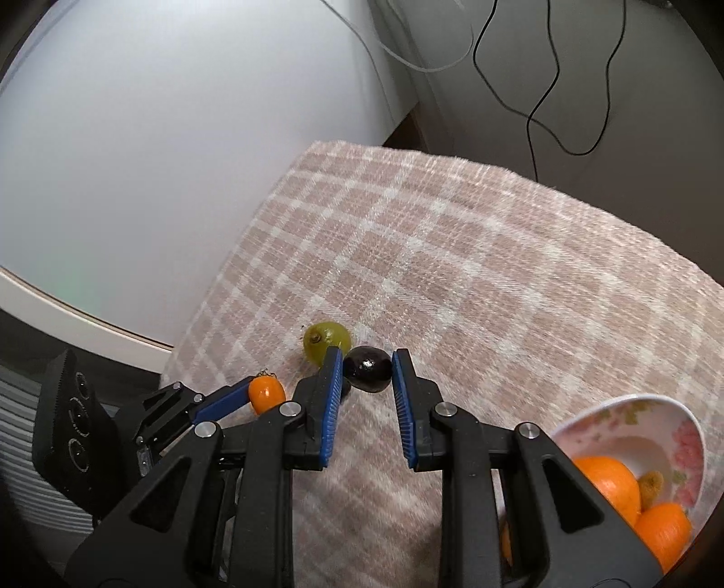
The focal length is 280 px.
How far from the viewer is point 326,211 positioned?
0.856 ft

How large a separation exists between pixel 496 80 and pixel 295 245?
39.8cm

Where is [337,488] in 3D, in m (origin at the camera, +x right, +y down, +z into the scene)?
(-0.019, 0.141, 0.155)

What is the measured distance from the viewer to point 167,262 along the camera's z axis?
267mm

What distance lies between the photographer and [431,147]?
590 millimetres

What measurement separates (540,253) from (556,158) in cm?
36.3

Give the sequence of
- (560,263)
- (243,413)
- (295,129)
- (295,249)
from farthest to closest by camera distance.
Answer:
(295,129)
(295,249)
(243,413)
(560,263)

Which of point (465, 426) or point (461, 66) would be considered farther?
point (461, 66)

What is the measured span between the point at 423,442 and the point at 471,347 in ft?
0.357

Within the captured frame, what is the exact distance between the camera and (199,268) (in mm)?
303

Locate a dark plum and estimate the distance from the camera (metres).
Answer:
(368, 367), 0.121 metres

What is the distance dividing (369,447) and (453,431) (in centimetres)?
11.8

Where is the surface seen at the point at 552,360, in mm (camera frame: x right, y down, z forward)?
(115, 46, 137)

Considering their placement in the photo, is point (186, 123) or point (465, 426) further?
point (186, 123)

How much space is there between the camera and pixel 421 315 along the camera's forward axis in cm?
18.5

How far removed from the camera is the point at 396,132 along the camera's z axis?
0.579m

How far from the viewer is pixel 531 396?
135 millimetres

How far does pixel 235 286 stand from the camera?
0.908ft
